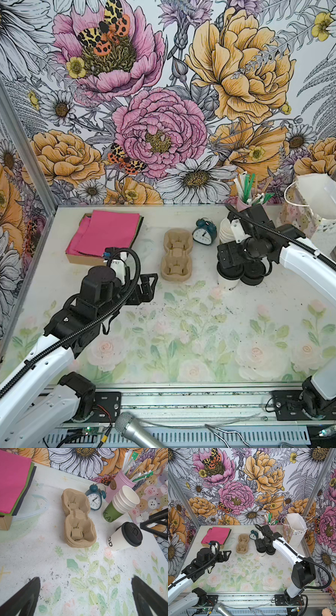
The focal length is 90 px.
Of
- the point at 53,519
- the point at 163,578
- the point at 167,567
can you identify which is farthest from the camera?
the point at 167,567

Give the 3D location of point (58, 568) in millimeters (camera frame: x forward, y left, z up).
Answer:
(284, 75, -100)

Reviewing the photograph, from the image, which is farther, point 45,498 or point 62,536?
point 45,498

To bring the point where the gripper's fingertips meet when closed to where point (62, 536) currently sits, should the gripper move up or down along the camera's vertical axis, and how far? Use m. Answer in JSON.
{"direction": "up", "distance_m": 0.033}

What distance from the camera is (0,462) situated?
27.0cm

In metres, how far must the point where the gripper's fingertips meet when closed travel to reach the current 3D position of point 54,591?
0.204

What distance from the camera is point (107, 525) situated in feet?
1.522

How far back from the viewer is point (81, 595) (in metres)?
0.281

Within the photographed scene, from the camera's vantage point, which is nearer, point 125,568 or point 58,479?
point 125,568

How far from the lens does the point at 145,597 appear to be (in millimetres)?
76

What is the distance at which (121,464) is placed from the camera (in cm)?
55.7

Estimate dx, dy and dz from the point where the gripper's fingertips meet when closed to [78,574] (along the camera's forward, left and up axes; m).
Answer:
(0.206, 0.018, -0.078)

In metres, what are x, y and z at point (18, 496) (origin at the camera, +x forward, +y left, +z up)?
(0.248, 0.170, 0.087)

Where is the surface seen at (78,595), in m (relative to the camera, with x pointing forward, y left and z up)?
(0.278, 0.015, -0.170)

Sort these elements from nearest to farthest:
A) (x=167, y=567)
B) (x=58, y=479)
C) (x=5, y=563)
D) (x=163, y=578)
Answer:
(x=5, y=563)
(x=58, y=479)
(x=163, y=578)
(x=167, y=567)

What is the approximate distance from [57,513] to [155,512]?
48.9cm

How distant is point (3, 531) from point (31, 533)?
0.067 meters

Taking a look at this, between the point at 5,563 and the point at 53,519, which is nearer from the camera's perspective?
the point at 5,563

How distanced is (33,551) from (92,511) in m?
0.301

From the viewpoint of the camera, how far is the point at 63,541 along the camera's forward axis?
325 millimetres

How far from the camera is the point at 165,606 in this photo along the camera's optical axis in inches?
2.37

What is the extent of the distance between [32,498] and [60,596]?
0.311 metres

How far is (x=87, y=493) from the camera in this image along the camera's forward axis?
16.19 inches

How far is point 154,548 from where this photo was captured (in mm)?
570

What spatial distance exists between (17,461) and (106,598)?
0.486m

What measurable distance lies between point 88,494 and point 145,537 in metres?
0.446

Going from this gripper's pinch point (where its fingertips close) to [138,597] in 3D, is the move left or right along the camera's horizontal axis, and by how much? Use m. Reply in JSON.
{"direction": "right", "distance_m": 0.048}
